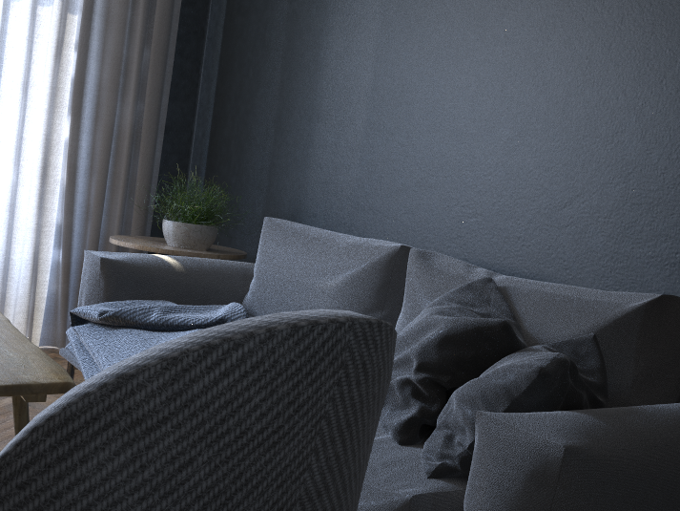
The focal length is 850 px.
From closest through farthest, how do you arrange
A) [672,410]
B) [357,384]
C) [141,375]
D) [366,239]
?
[141,375]
[357,384]
[672,410]
[366,239]

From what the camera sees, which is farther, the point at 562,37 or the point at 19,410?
the point at 562,37

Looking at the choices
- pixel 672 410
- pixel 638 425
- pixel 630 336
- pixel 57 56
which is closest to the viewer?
pixel 638 425

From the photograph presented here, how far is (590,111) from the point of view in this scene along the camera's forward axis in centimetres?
238

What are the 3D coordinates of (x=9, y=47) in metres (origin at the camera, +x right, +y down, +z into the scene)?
(-1.48, -0.93, 3.75)

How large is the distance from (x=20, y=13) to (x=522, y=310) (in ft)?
9.25

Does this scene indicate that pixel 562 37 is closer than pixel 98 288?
Yes

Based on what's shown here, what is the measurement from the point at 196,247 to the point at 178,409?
2915 mm

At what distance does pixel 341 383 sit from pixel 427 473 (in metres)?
0.93

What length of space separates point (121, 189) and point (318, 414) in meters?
3.58

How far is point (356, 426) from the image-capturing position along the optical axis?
2.63ft

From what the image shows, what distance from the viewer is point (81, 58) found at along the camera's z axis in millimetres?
3943

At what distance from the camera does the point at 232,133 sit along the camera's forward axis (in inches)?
165

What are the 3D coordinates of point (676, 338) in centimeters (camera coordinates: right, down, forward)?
(74, 18, 187)

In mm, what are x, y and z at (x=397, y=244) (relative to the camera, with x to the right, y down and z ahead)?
(175, -32, 2584)

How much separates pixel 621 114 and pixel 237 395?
1893mm

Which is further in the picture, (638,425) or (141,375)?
(638,425)

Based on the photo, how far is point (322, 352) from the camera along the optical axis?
71 cm

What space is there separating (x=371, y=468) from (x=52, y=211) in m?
2.76

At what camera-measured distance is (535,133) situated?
8.35 ft

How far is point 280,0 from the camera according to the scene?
3.88m

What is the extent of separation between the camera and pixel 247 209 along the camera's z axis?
13.1ft

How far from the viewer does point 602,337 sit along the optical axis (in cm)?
187
